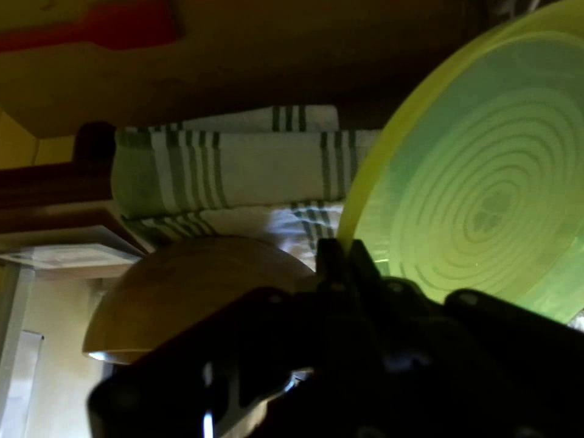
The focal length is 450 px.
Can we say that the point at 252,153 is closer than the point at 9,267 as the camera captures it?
Yes

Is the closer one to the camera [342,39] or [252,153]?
[252,153]

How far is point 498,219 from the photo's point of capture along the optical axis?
0.220 metres

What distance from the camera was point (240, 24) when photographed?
422 mm

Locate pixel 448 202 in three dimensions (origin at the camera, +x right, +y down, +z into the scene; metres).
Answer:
(0.067, -0.007, 0.199)

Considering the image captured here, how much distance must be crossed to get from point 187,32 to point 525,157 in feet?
1.117

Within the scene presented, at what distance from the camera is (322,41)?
0.446 meters

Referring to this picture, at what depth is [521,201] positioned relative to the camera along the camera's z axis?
218 mm

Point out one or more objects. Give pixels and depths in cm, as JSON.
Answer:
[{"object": "lime-green bowl", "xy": [497, 171], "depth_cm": 20.1}, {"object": "dark wood ledge", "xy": [16, 188], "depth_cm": 43.7}, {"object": "green-striped towel", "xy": [265, 160], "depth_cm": 37.2}, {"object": "long red spatula", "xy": [125, 27], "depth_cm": 40.8}]

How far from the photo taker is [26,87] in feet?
1.619

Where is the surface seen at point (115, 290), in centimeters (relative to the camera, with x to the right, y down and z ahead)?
(-16.3, 6.6, 40.2)

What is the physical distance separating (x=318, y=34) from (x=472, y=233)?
294 mm

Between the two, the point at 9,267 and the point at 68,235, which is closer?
the point at 68,235

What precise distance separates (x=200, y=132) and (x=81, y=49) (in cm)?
18.5

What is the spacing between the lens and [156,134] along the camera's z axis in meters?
0.380

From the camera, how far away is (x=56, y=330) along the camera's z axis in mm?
2117

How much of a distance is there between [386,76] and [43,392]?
7.256 ft

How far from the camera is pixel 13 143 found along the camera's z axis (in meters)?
0.650
